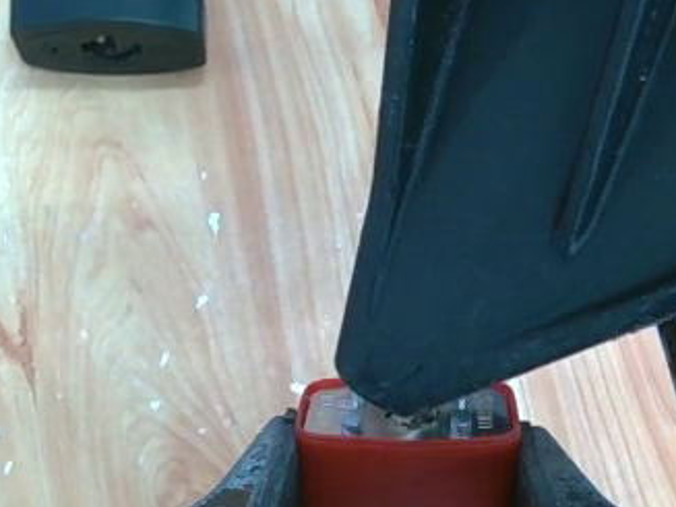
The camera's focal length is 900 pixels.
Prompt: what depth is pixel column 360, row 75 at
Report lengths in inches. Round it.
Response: Pixel column 360, row 75 sits about 12 inches away.

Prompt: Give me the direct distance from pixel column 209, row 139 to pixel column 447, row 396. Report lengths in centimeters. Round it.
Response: Approximately 21 centimeters.

